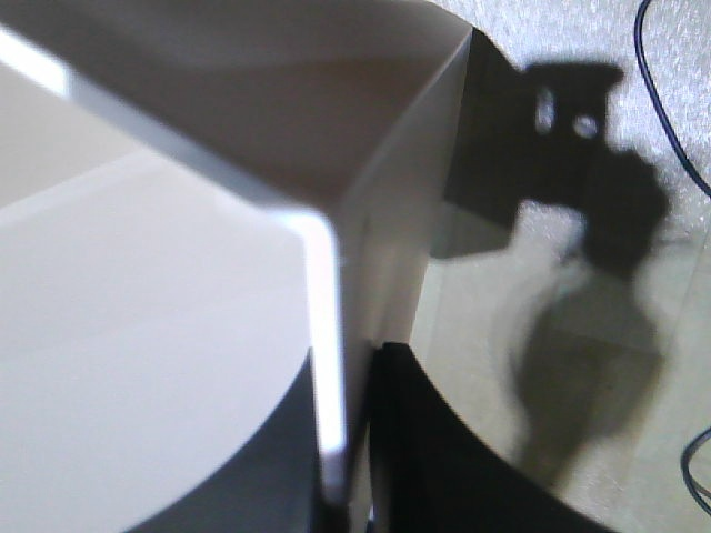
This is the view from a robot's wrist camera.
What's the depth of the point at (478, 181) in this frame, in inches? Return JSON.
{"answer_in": 24.7}
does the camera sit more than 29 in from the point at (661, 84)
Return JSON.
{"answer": false}
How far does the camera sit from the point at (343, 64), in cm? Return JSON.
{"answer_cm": 17.7}
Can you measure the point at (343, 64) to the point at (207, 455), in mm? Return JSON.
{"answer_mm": 167}
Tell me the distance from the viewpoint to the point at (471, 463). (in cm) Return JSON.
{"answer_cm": 7.2}
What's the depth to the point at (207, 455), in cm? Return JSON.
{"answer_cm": 23.3}
